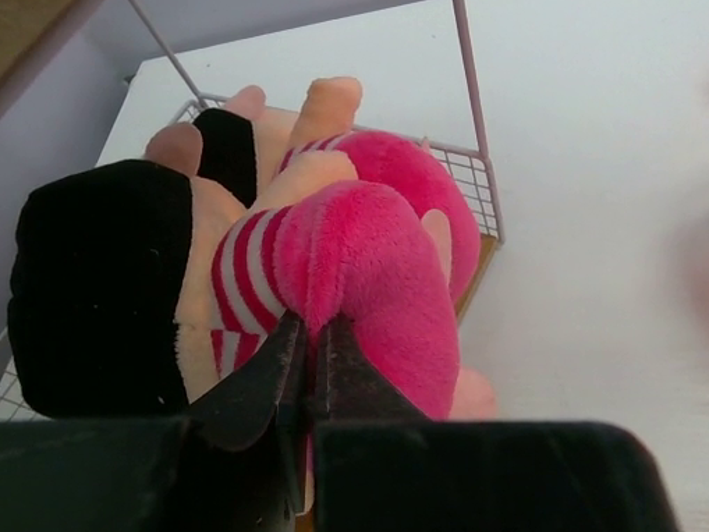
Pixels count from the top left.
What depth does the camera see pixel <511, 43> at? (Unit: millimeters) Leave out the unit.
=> 396
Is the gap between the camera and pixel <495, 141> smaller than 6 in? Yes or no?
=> No.
